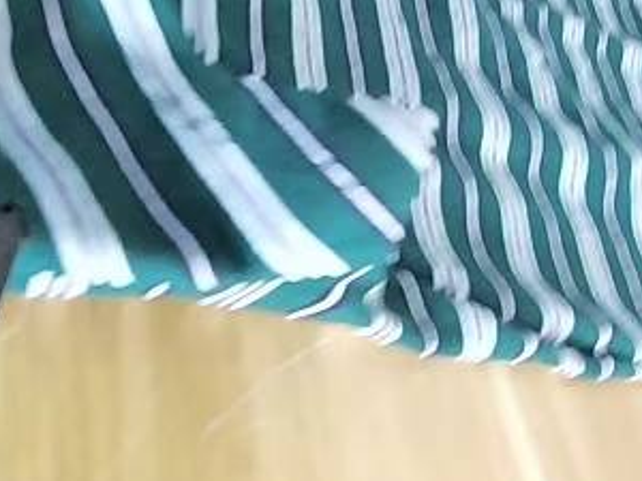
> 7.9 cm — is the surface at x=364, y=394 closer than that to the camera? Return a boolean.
false
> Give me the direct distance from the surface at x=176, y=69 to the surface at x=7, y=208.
They're about 112 mm apart.
